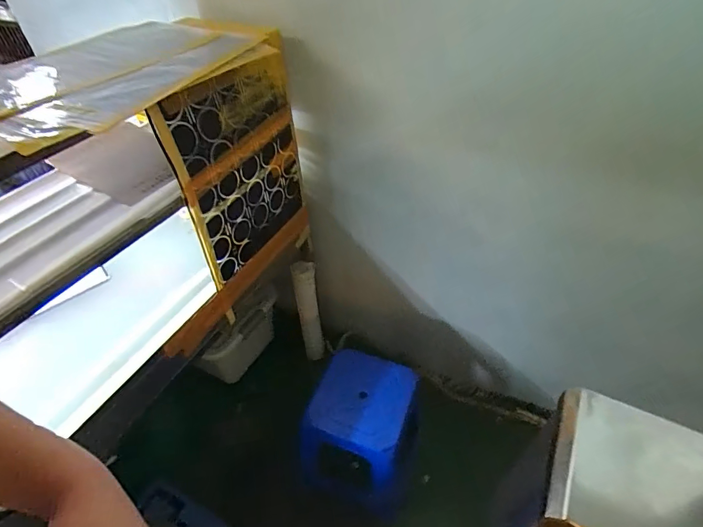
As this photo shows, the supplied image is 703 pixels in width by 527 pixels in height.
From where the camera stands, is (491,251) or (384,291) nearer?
(491,251)

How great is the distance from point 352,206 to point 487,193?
0.425 m

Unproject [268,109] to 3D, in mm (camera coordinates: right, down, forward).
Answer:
(-188, -349, 919)

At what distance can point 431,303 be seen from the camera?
1497 mm

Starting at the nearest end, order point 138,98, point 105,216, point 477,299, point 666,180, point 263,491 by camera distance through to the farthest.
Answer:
point 138,98
point 105,216
point 666,180
point 477,299
point 263,491

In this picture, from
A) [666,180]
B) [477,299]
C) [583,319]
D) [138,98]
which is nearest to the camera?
[138,98]

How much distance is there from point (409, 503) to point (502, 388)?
0.539 m

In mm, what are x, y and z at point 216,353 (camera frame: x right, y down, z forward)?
(-442, 294, 1325)

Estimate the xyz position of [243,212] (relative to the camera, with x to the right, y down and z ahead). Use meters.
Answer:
(-0.261, -0.123, 0.987)

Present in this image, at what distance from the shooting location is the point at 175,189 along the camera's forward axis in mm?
802

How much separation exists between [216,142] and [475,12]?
57.3 centimetres

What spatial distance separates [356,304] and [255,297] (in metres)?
0.398

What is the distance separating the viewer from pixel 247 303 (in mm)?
1404

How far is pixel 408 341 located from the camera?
1.585m

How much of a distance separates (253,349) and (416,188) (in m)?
0.801

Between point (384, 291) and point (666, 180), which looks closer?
point (666, 180)

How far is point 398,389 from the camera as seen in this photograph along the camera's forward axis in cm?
112.8

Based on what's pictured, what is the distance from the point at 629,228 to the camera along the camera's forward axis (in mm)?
1113

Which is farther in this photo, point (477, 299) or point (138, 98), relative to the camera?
point (477, 299)

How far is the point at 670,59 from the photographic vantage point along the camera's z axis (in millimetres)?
847

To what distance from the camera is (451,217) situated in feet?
4.312

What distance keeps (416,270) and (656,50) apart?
87.3 centimetres

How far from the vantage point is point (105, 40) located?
2.704ft
